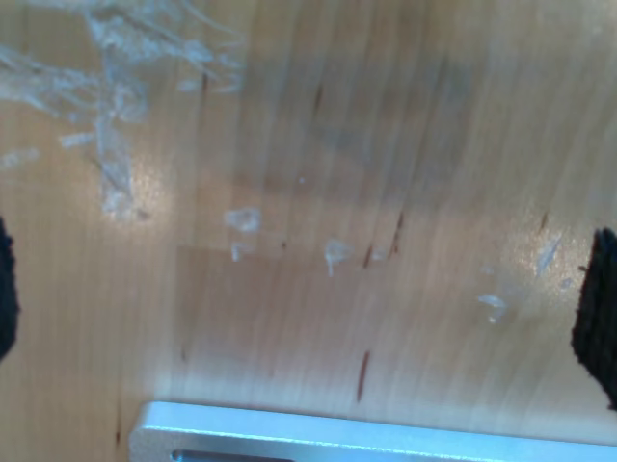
Q1. Is point (201, 275) further back in the scene than point (29, 405)?
A1. No

Q2. Is point (438, 260) nearer to the point the photo was taken from than point (299, 397)?
A2. Yes

Q3. is point (158, 178) closer than 20 cm to the camera
A3. Yes

Q4. How much distance separates the camera from point (151, 243)? Reply in plain English.
A4. The distance between the lens and point (151, 243) is 11.8 cm.

Q5. Guess how far point (519, 275) is from the lens. Reply in plain English.
A5. Point (519, 275) lies at roughly 12.1 cm from the camera.

Q6. Estimate, in the real 3D scene, the distance from point (201, 275) to point (29, 405). Reply in plain English.
A6. The Euclidean distance from point (201, 275) to point (29, 405) measures 5.9 cm.

Q7. Estimate the true distance between point (519, 275) and point (151, 243). Reply in plain English.
A7. The distance from point (519, 275) to point (151, 243) is 7.5 cm.

